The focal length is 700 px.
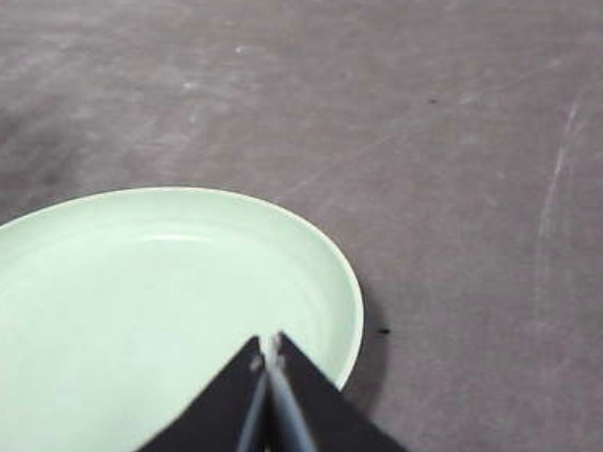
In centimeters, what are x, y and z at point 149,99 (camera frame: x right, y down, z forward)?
(-11.7, -9.8, 53.7)

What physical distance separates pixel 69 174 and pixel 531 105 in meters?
0.314

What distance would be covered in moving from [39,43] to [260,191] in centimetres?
36.1

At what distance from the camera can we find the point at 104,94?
0.549m

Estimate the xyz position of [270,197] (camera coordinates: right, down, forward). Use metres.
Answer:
(-0.018, -0.017, 0.411)

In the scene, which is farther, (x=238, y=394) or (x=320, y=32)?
(x=320, y=32)

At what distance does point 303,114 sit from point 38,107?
206mm

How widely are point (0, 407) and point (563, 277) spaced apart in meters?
0.254

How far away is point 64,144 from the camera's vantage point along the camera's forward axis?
1.570ft

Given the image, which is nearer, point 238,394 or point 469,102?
point 238,394

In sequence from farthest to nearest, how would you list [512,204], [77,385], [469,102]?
[469,102], [512,204], [77,385]

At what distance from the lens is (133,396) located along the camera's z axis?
0.280 meters

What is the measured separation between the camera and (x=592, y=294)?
1.077 ft

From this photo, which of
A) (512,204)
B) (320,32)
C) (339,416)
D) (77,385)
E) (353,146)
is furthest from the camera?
(320,32)

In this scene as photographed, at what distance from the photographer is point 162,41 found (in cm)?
64.5

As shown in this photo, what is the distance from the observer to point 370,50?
0.600m

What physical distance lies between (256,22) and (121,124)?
0.230m

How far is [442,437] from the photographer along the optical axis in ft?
0.873

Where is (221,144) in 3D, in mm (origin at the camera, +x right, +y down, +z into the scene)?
(-53, -55, 469)

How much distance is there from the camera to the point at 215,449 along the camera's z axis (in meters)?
0.088

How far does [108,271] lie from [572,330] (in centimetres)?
21.5

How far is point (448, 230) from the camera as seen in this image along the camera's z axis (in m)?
0.375

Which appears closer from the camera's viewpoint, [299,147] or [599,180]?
[599,180]
